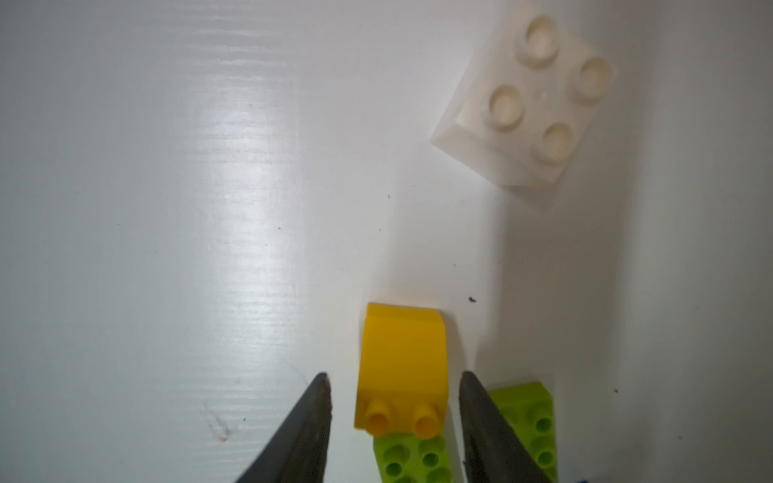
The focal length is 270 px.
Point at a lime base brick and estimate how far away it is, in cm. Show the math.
Location: (412, 460)
Endpoints: (376, 458), (448, 458)
Size in the image = 448 - 376 = 72 px
Real size ≈ 3.0 cm
Depth = focal length × real size / size in the image = 270 × 3.0 / 72 = 11.2 cm
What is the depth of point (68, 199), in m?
0.098
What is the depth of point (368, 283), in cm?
11.1
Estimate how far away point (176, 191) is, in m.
0.100
